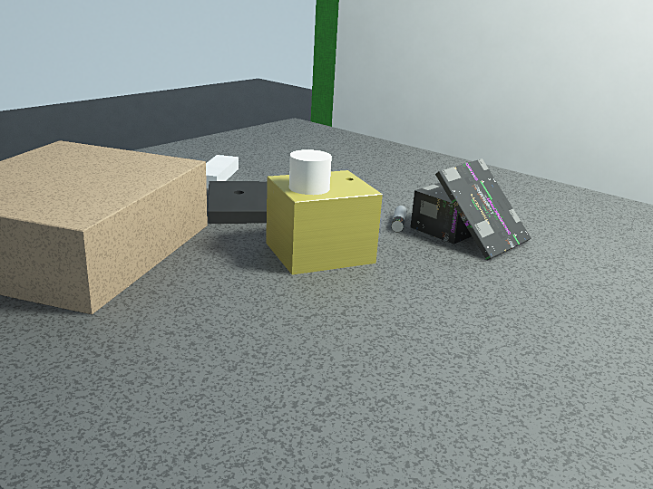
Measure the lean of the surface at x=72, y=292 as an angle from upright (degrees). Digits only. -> 0
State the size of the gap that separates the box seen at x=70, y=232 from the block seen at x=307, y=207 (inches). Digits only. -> 2.9
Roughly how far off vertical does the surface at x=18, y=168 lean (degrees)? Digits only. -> 90
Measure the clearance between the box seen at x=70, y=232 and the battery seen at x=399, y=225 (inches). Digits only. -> 7.9
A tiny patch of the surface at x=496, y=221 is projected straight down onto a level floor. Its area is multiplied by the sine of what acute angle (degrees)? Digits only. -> 46
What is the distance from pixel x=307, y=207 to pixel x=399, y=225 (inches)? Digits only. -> 6.3
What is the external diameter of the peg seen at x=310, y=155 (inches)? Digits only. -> 1.5
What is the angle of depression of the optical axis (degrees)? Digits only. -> 24
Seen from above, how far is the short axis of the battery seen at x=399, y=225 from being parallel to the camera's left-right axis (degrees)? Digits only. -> 9
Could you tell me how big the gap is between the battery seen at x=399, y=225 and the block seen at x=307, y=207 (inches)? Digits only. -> 2.1
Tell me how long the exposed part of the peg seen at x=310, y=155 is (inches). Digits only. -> 1.3
